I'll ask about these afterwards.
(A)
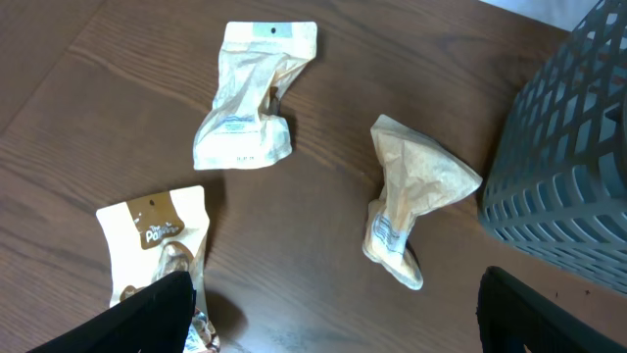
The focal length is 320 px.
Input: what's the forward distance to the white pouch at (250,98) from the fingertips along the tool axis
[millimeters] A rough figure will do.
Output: Approximately 327mm.
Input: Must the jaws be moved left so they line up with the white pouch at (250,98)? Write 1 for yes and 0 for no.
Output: 1
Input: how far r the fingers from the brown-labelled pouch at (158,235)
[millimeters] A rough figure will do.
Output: 360mm from the fingertips.
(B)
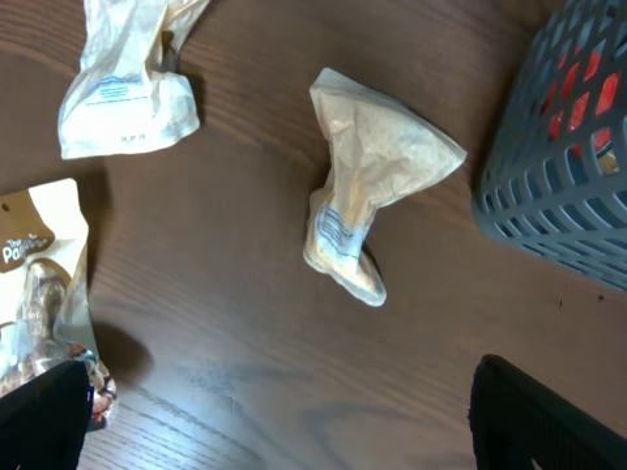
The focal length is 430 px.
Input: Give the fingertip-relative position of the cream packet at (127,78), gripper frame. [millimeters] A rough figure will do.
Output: Go 106mm to the left, 34mm up and 306mm forward.
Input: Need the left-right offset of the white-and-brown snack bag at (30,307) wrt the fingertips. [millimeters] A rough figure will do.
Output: 184mm to the left, approximately.
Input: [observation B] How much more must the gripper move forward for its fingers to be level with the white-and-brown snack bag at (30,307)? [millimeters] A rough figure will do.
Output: 215mm in the pointing direction.
